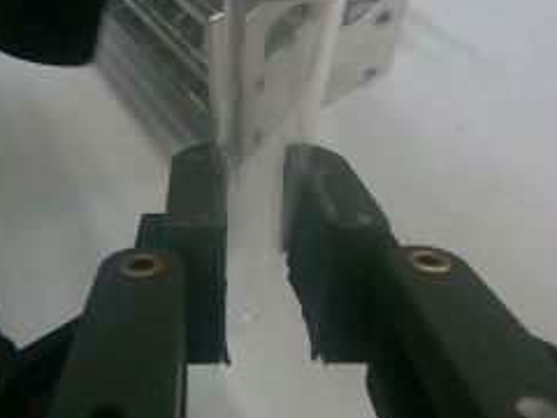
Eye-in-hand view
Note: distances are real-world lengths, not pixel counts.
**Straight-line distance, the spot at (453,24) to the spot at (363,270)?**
about 245 mm

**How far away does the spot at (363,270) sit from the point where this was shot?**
about 80 mm

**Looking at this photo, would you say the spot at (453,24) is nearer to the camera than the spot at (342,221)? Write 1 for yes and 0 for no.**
0

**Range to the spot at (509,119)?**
about 243 mm

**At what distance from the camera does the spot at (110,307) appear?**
about 62 mm

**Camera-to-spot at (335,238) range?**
about 78 mm

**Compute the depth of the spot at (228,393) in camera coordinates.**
about 170 mm

